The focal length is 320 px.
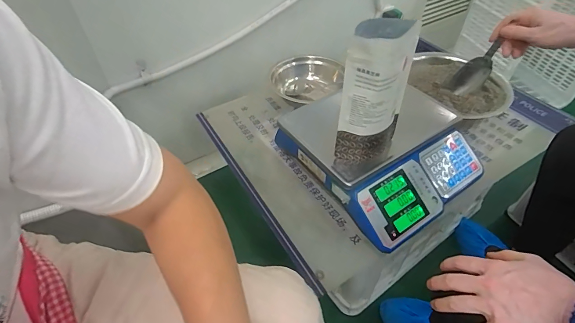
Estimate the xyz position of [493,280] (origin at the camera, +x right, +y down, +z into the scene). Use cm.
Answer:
(24.9, 14.5, 38.9)

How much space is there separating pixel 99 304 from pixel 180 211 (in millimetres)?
163

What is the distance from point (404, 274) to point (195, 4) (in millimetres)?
1094

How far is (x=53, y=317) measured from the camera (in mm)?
360

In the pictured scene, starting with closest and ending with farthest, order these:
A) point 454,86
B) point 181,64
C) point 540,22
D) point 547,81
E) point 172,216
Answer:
1. point 172,216
2. point 540,22
3. point 454,86
4. point 181,64
5. point 547,81

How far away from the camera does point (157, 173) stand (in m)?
0.292

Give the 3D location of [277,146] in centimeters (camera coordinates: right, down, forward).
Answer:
(-2.3, -3.4, 74.1)

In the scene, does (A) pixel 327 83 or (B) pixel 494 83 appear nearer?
(B) pixel 494 83

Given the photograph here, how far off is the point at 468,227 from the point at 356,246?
1.648 ft

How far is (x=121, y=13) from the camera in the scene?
1045 millimetres

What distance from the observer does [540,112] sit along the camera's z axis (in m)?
0.831

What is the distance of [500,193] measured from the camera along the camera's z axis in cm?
106.8

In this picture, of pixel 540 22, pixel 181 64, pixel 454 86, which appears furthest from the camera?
pixel 181 64

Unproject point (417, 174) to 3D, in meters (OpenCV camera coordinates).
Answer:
(0.239, 0.025, 0.590)

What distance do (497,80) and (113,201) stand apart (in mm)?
850

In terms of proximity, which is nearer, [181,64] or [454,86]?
[454,86]

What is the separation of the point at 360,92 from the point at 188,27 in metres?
0.857

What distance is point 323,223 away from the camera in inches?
25.86

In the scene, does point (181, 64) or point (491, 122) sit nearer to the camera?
point (491, 122)

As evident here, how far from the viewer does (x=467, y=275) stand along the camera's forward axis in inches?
16.29

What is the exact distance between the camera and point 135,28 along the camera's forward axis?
1.068m

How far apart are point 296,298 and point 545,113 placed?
848 mm

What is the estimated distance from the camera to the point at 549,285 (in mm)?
357
